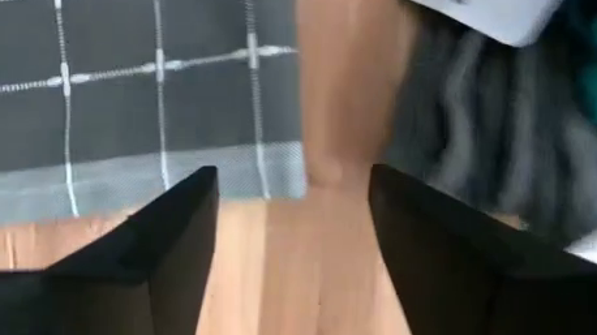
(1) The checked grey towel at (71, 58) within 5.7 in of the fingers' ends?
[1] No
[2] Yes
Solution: 2
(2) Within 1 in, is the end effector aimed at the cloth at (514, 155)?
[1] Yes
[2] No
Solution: 2
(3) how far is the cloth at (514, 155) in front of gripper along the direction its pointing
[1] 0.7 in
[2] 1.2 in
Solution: 1
